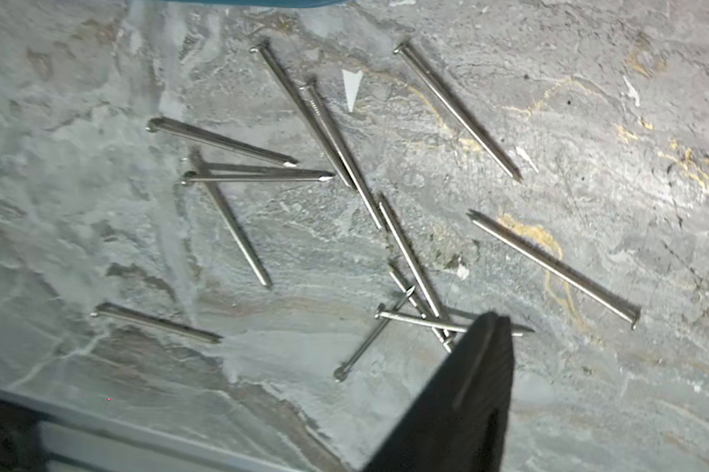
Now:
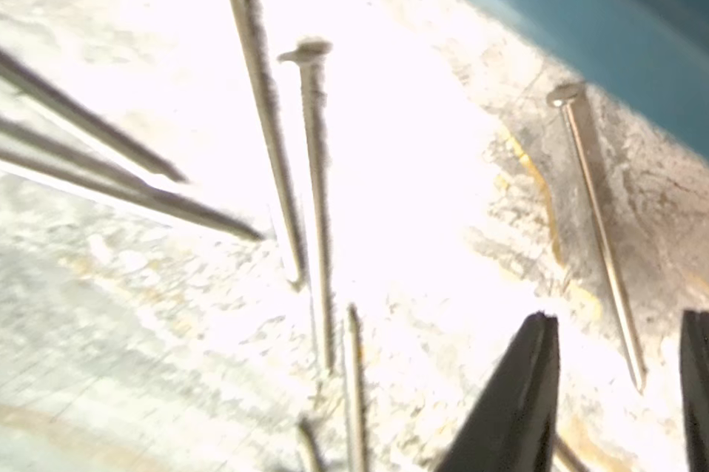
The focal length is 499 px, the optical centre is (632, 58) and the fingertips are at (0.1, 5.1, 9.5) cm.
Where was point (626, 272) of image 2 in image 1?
[478, 120]
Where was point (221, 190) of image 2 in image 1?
[311, 160]
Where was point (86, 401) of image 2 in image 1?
[310, 284]
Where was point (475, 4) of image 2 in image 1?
[355, 28]
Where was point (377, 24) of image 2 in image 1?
[328, 59]
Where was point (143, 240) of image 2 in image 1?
[296, 196]
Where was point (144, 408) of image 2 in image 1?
[331, 279]
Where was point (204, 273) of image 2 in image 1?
[322, 201]
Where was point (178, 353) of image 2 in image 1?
[330, 245]
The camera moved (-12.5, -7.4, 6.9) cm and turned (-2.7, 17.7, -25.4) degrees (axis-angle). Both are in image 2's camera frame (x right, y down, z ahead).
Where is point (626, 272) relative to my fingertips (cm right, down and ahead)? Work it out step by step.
Match in image 1: (478, 120)
Lens distortion: small
Without the rotation = (478, 120) rotated by (2.7, -17.7, 25.4) degrees = (281, -16)
Shift in x = 281 - 626 = -345 px
Pixels from centre = 281 - 632 = -351 px
Depth = (focal length * move right - pixels from centre * move ahead) / shift = (499 * (-12.5) - (-351) * 6.9) / (-345) = (-6237.5 - (-2421.9)) / (-345) = -3815.6 / (-345) = 11.1 cm
Right of the camera ~ -0.1 cm
Down from the camera ~ 4.5 cm
Offset = (right, down, depth) - fingertips = (-0.1, 4.5, 11.1) - (0.1, 5.1, 9.5) = (-0.2, -0.6, 1.6) cm
Between the fingers? no
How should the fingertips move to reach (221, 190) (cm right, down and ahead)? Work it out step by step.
Match in image 1: (311, 160)
Lens distortion: small
Without the rotation = (311, 160) rotated by (2.7, -17.7, 25.4) degrees = (20, -71)
Shift in y = -71 - 190 = -261 px
Pixels from centre = -71 - 58 = -129 px
Depth = (focal length * move down - pixels from centre * move ahead) / shift = (499 * (-7.4) - (-129) * 6.9) / (-261) = (-3692.6 - (-890.1)) / (-261) = -2802.5 / (-261) = 10.7 cm
Right of the camera = (x - centre x) * depth / focal length = (221 - 632) * 10.7 / 499 = -8.8 cm
Down from the camera = (y - centre y) * depth / focal length = (190 - 58) * 10.7 / 499 = 2.8 cm
Offset = (right, down, depth) - fingertips = (-8.8, 2.8, 10.7) - (0.1, 5.1, 9.5) = (-8.9, -2.3, 1.2) cm
Between the fingers? no
